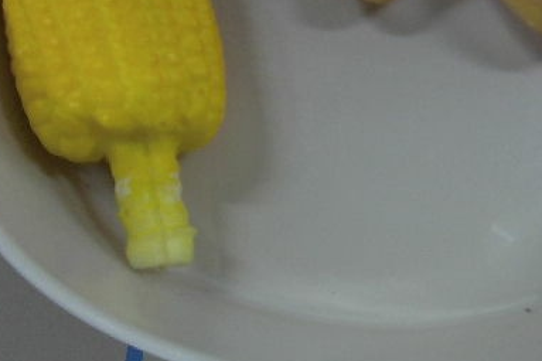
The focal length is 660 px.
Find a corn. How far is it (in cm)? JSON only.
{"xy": [111, 17], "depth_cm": 15.8}
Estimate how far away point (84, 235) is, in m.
0.160
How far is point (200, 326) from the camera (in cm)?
14.6
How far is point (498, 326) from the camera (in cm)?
17.0
